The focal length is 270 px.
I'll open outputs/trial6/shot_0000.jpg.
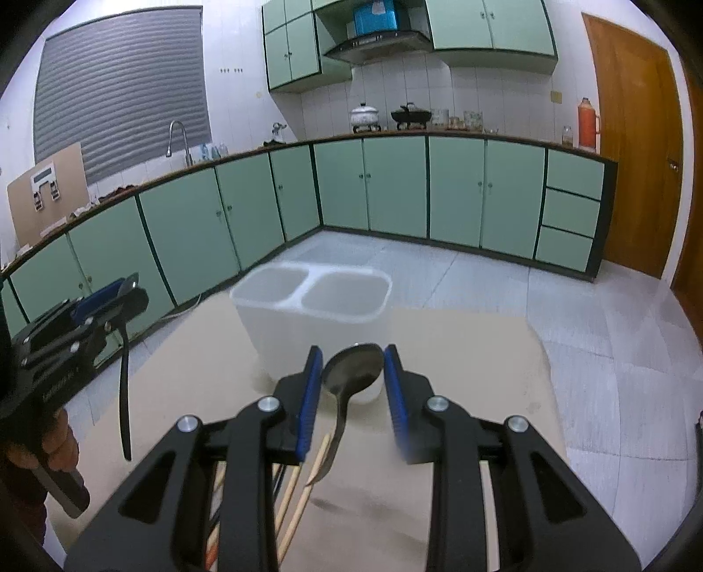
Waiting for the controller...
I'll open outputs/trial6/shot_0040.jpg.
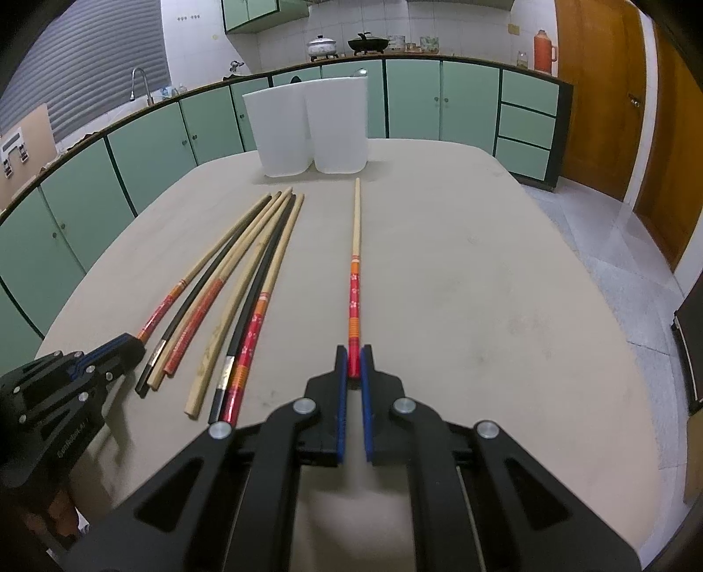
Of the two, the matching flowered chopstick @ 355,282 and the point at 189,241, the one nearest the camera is the matching flowered chopstick @ 355,282.
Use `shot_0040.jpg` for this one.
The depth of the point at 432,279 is 6.9 in.
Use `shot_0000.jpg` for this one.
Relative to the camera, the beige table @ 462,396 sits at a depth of 10.3 in.
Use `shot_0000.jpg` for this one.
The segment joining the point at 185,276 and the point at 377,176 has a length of 55.7 in.
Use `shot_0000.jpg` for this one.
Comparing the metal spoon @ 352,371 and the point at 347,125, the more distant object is the point at 347,125.
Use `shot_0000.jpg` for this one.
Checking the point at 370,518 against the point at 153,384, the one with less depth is the point at 370,518.
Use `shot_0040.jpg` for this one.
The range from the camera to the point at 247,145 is 66.7 in.
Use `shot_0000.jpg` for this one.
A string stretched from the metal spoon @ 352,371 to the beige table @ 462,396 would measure 7.9 in.
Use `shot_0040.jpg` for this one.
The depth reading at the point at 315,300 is 6.6 in.
